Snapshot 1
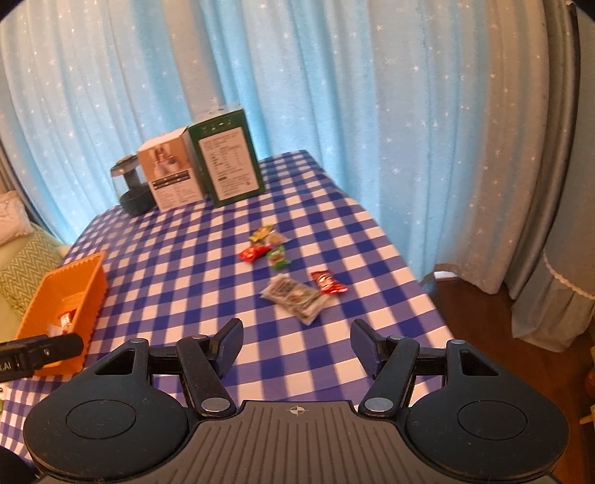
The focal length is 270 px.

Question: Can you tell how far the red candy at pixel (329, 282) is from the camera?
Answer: Roughly 36.3 centimetres.

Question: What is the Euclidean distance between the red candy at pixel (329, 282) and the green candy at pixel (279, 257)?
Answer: Around 10.6 centimetres.

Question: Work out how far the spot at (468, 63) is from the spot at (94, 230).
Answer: Best guess: 133.7 centimetres.

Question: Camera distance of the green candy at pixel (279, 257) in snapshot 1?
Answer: 43.6 centimetres, roughly.

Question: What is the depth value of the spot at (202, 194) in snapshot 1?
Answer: It's about 68.5 centimetres away.

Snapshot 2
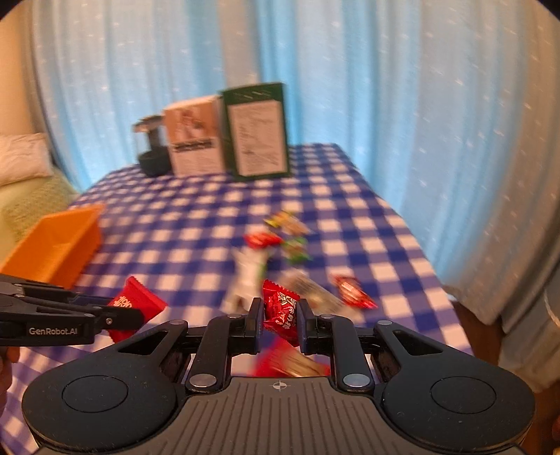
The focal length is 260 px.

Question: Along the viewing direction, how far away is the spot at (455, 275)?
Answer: The camera is 100.5 centimetres from the spot at (455, 275).

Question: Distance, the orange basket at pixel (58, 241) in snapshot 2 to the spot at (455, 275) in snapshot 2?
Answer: It's about 142.9 centimetres.

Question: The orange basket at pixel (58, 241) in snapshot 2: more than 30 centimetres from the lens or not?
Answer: Yes.

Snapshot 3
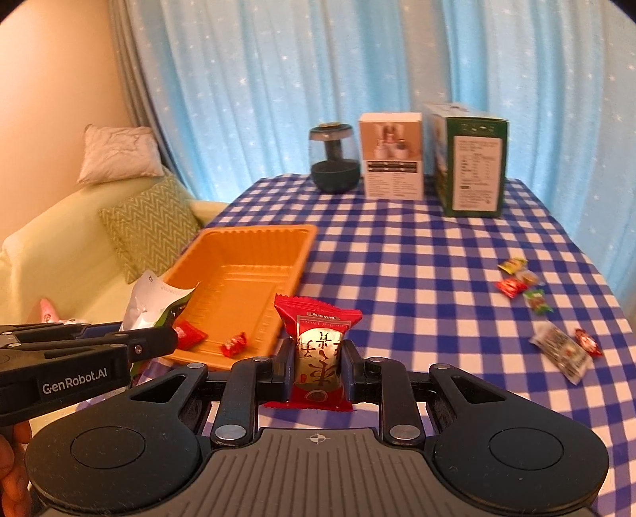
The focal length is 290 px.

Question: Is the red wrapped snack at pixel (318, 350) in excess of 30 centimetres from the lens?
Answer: No.

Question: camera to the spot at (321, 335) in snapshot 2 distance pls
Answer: Somewhere near 9.2 centimetres.

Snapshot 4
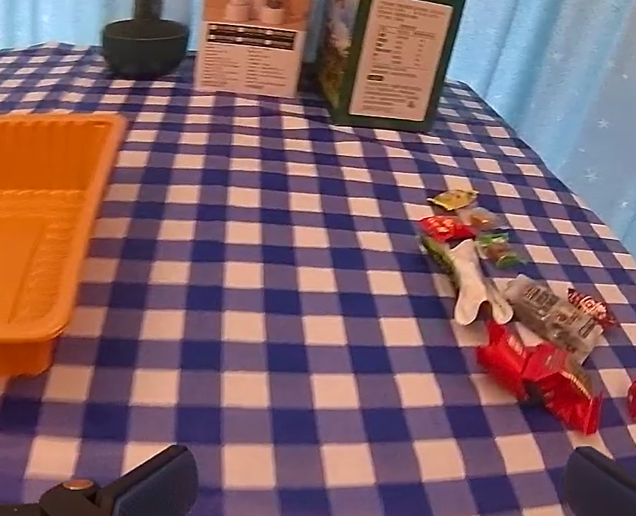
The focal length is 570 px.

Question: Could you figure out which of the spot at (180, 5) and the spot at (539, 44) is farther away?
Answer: The spot at (539, 44), by depth.

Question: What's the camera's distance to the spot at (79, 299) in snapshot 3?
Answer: 102.2 centimetres or so.

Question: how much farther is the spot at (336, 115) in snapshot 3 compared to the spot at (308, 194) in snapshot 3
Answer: My estimate is 13.1 centimetres.

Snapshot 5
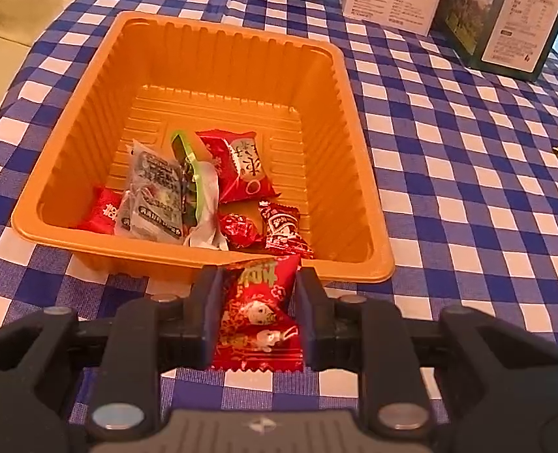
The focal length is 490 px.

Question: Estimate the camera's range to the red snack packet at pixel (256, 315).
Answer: Somewhere near 13.8 centimetres.

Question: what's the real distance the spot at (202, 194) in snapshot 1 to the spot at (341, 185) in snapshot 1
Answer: Roughly 50.8 centimetres.

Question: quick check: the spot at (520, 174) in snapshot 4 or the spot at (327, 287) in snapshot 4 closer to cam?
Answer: Closer: the spot at (327, 287) in snapshot 4

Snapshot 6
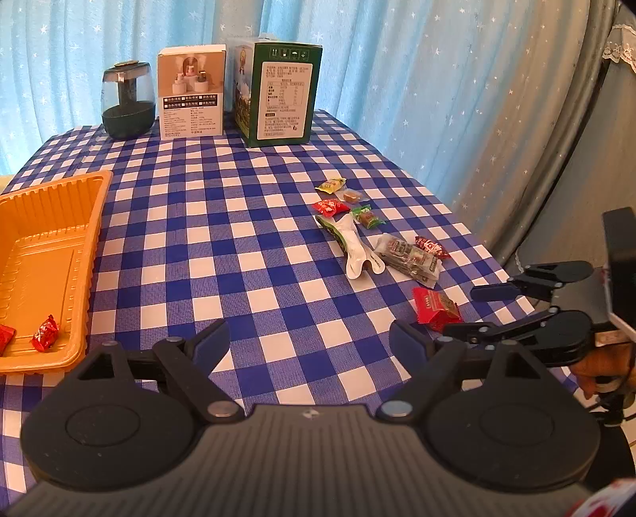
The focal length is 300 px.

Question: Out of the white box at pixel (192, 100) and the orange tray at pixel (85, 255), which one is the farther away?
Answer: The white box is deeper.

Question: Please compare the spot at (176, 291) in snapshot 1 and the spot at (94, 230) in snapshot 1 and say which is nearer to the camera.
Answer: The nearer one is the spot at (176, 291) in snapshot 1.

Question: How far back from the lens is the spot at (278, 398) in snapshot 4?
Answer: Depth: 33.9 centimetres.

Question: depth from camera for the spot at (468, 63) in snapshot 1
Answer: 60.6 centimetres, roughly.

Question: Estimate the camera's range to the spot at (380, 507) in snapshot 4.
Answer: Maybe 28.6 centimetres.

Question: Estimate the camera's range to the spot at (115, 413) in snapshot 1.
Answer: About 4.6 centimetres.

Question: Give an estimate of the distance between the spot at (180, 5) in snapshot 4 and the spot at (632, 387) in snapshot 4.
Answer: Looks like 70.7 centimetres.

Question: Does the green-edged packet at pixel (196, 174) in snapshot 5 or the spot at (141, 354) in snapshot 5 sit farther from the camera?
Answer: The green-edged packet at pixel (196, 174) in snapshot 5 is further away.

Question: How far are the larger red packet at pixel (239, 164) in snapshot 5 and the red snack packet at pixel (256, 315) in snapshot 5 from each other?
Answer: About 22.8 centimetres.

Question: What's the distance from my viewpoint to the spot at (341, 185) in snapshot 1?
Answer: Maybe 97.2 centimetres.

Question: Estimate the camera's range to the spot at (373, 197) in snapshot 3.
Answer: Somewhere near 66.0 centimetres.

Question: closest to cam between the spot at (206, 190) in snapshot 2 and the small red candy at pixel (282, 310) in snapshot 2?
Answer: The small red candy at pixel (282, 310) in snapshot 2.

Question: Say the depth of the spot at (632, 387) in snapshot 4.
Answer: It's roughly 36.4 centimetres from the lens.

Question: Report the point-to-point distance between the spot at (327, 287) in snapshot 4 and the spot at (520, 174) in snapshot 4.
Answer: I get 33.9 centimetres.

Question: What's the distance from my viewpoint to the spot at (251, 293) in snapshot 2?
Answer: That's 27.3 centimetres.

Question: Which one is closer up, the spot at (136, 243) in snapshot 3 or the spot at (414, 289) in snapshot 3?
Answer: The closer one is the spot at (414, 289) in snapshot 3.

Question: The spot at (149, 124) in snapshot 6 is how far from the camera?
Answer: Roughly 53.8 centimetres from the viewpoint.

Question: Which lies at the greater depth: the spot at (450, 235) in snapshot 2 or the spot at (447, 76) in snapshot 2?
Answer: Farther: the spot at (450, 235) in snapshot 2

